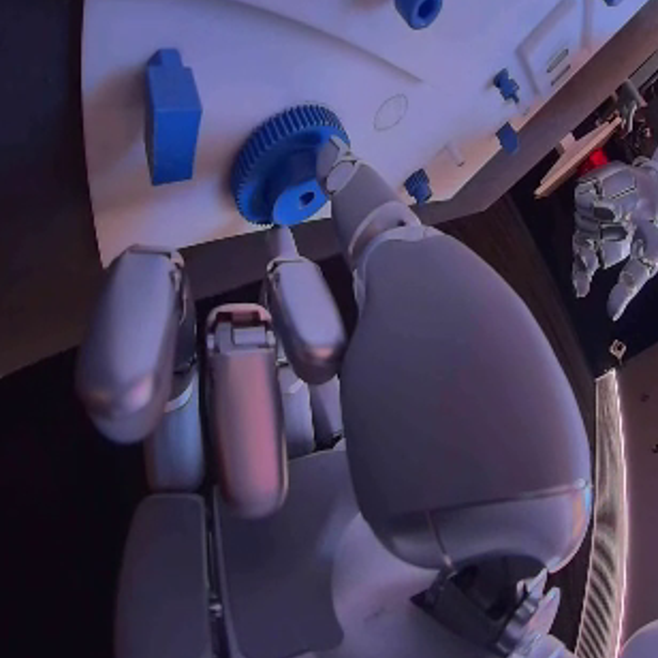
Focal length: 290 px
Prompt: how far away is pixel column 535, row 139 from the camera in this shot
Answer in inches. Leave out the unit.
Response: 13.7

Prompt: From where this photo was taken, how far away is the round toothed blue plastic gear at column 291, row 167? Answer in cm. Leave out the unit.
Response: 11.4

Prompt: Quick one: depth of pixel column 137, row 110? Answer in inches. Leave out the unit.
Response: 2.7

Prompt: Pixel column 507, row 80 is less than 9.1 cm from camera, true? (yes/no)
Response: no

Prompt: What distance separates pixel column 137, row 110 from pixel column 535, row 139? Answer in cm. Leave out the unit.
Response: 52.4

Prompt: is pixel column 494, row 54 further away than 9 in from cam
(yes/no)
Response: no

